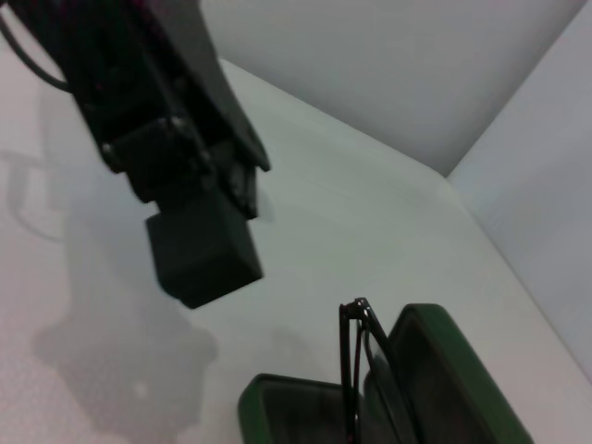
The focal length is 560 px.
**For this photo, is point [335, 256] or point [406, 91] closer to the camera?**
point [335, 256]

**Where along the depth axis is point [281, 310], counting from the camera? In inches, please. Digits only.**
13.8

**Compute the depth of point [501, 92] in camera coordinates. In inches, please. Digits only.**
26.6

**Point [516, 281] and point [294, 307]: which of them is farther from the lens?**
point [516, 281]

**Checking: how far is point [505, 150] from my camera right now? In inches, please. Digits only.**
24.6

